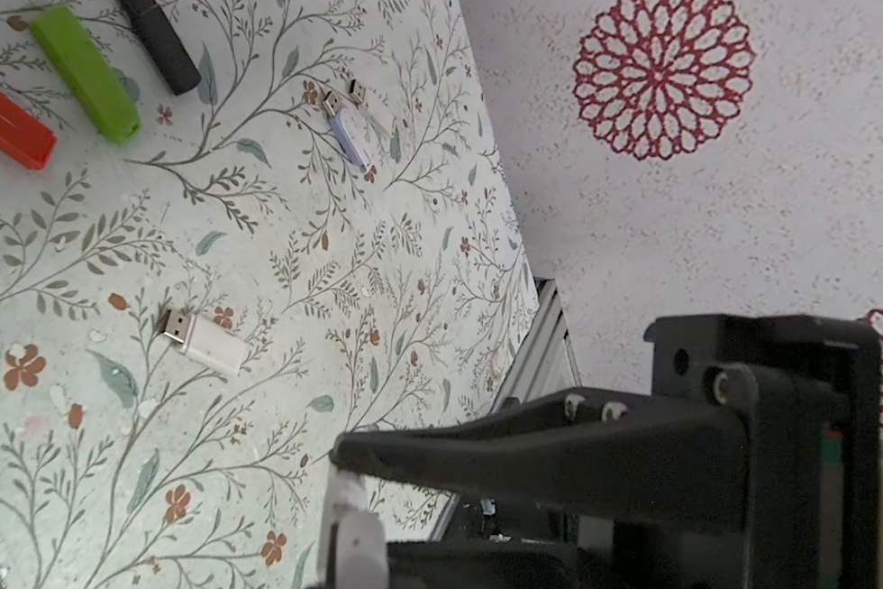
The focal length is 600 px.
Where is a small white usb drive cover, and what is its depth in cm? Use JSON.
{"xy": [204, 342], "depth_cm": 29.1}
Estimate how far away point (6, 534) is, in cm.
22.0
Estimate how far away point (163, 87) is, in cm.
29.6
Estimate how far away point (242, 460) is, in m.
0.312
